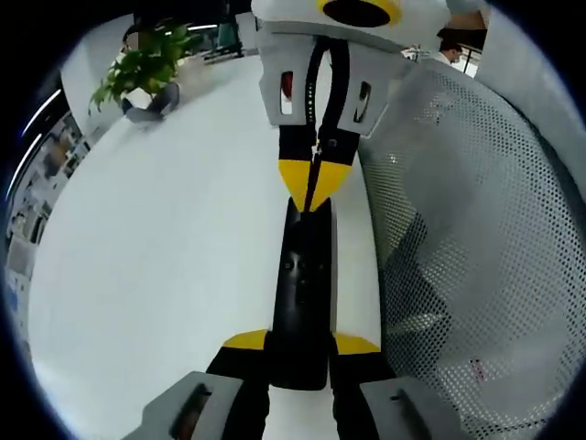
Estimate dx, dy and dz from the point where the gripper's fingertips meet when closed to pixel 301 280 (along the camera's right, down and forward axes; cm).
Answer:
(0.1, -2.1, 0.5)

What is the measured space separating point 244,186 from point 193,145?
15.2cm

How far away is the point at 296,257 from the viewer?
0.14 metres

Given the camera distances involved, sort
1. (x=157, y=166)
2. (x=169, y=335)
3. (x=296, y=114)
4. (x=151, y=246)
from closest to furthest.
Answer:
(x=296, y=114), (x=169, y=335), (x=151, y=246), (x=157, y=166)

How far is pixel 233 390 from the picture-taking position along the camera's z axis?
51 mm

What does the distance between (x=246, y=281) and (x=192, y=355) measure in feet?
0.25

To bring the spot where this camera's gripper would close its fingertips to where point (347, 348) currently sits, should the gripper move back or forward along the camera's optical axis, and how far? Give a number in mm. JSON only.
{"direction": "back", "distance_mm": 42}

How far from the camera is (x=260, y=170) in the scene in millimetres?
203

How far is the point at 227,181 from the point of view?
7.74 inches

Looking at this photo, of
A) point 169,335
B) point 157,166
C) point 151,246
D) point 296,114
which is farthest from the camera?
point 157,166

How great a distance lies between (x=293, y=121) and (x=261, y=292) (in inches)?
4.67

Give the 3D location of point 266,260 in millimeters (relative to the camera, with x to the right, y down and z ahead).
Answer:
(-29, 19, 152)

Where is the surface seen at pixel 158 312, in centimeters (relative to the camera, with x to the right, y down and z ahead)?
(-12.8, 6.6, 12.7)

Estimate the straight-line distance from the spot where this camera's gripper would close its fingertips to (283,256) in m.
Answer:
0.04

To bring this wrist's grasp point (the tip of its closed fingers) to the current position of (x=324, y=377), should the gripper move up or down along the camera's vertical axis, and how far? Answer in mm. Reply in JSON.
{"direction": "down", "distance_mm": 40}

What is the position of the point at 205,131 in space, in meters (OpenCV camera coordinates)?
(-0.166, -0.179, 0.263)

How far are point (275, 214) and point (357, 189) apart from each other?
0.283 feet

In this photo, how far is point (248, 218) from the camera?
17.2 cm

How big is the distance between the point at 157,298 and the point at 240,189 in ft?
0.45

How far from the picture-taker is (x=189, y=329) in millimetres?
122

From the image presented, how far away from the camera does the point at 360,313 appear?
0.426 ft

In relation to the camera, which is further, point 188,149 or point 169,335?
point 188,149

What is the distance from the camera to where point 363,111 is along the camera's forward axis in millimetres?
95

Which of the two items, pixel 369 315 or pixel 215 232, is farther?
pixel 215 232

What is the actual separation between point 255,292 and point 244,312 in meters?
0.02

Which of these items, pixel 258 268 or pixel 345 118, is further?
pixel 258 268

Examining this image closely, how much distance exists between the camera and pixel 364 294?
13.7 cm
